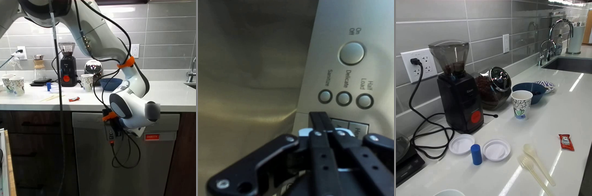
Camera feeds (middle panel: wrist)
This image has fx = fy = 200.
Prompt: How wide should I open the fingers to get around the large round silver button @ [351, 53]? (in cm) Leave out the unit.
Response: 2.1

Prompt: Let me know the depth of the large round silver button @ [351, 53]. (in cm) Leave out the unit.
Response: 17.9

